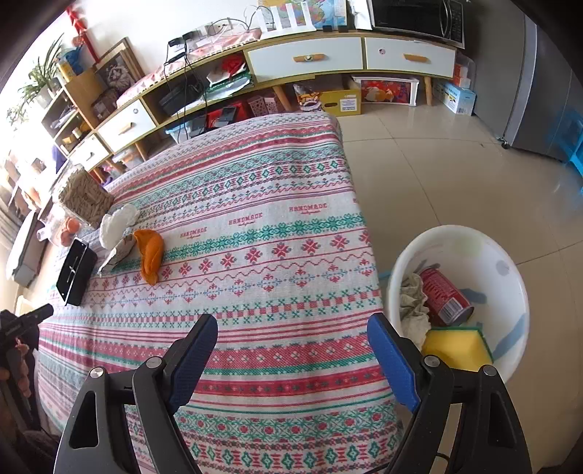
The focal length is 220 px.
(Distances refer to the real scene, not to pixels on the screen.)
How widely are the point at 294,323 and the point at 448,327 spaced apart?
0.511ft

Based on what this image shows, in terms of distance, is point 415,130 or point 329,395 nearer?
point 329,395

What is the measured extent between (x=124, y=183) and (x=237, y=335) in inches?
16.64

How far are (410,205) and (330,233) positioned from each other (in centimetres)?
49.1

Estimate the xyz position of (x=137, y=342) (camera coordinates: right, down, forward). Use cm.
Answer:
(-18.2, 10.0, 20.3)

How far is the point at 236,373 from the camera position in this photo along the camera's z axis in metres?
0.170

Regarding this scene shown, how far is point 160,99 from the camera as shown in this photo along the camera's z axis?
77.8 centimetres

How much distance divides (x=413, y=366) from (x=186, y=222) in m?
0.284

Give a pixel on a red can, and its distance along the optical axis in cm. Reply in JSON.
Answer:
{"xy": [446, 295], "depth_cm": 22.3}

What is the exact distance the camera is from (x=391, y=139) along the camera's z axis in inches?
28.74

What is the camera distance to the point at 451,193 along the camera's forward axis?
575mm

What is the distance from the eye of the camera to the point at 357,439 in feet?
0.427

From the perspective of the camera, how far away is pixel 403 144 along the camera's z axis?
708mm

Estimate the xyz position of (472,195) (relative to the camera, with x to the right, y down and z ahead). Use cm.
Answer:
(60.3, -20.6, 55.6)

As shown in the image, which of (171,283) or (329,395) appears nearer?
(329,395)

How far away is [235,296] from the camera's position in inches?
8.08

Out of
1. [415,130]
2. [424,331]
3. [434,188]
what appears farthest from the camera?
[415,130]

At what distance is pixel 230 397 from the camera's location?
161mm
